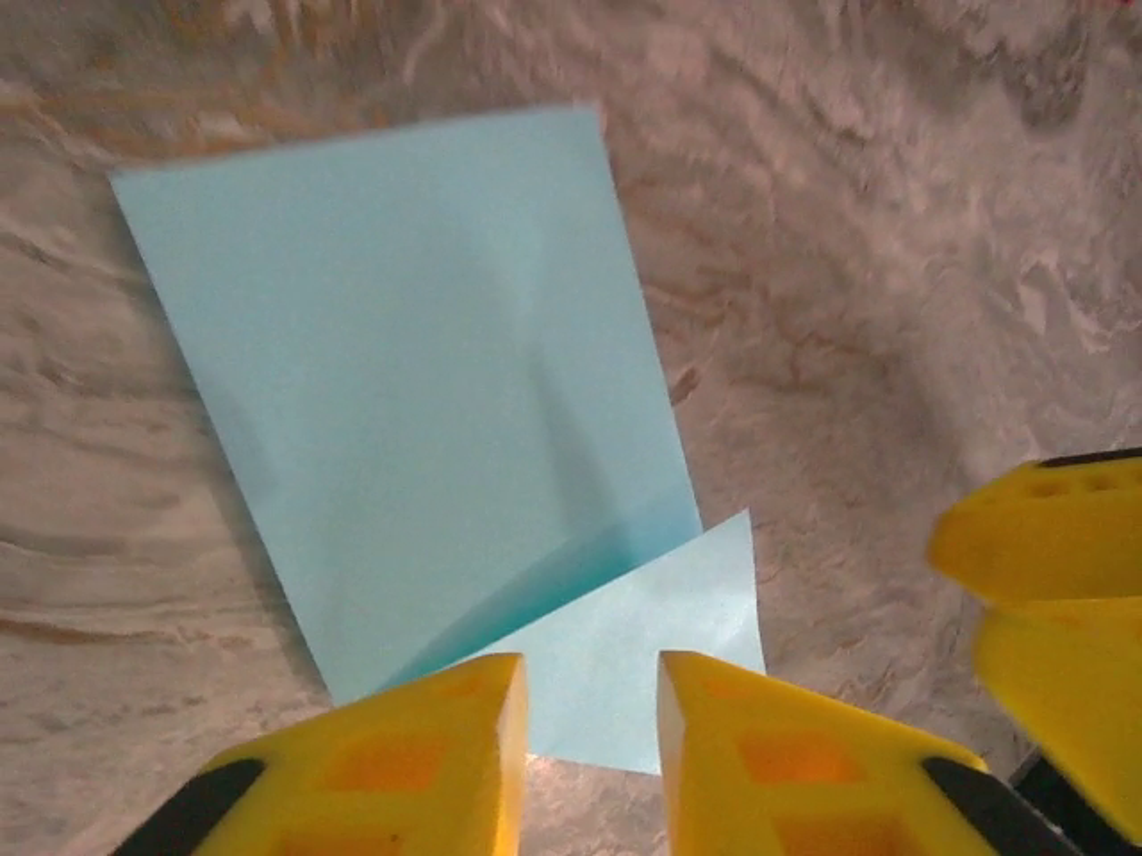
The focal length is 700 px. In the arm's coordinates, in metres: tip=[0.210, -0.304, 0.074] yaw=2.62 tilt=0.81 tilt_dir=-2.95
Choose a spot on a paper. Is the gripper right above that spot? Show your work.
Paper: at (405, 311)
Where the gripper would land: (403, 615)
Offset right in the picture: about -0.001 m
Offset up in the picture: about 0.060 m
Picture right, in the arm's axes = (cos(yaw), sin(yaw)) = (cos(2.62), sin(2.62)) = (-0.867, 0.498)
Picture up, in the arm's axes = (-sin(yaw), cos(yaw)) = (-0.498, -0.867)
Move = offset right * picture right + offset up * picture up = -0.001 * (-0.867, 0.498) + 0.060 * (-0.498, -0.867) = (-0.029, -0.053) m
New position = tip + move = (0.210, -0.304) + (-0.029, -0.053) = (0.181, -0.357) m
Length of the move = sqrt((-0.029)^2 + (-0.053)^2) = 0.060 m
Lined up (within 0.02 m)? 0.060 >= 0.02, so no
